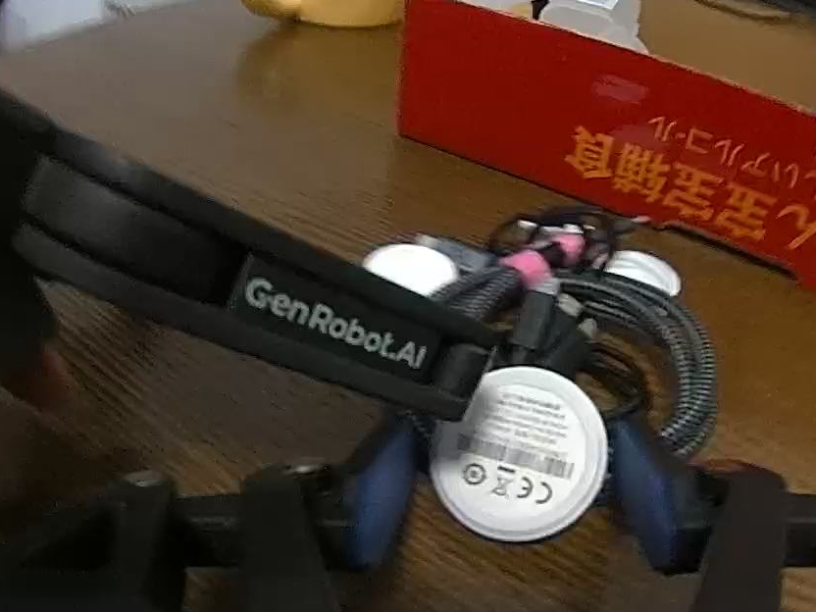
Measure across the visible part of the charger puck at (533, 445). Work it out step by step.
Actual span ≈ 3.6 cm
Edges: (459, 523), (584, 392)
Span in pixels = sqrt((584 - 459)^2 + (523 - 392)^2) = 181 px
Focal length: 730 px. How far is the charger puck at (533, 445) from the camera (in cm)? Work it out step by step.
Depth = focal length * actual span / span in pixels = 730 * 3.6 / 181 = 14.5 cm
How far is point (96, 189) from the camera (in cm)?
8.7
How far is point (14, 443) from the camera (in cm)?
15.5
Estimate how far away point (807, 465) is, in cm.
19.8
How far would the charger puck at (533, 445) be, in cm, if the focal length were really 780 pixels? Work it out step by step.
Depth = focal length * actual span / span in pixels = 780 * 3.6 / 181 = 15.5 cm
